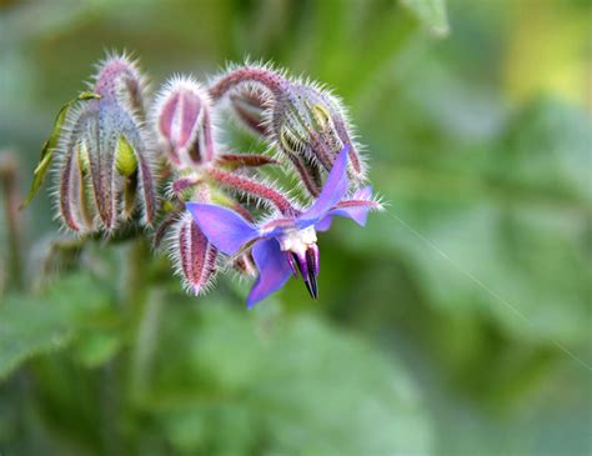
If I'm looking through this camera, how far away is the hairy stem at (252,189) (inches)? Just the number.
7.1
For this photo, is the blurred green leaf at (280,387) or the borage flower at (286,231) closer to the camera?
borage flower
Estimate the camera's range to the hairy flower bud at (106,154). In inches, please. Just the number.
7.1
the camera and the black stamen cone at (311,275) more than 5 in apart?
yes
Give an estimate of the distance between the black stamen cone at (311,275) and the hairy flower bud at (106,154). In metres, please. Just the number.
0.033
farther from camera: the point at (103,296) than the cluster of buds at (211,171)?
yes
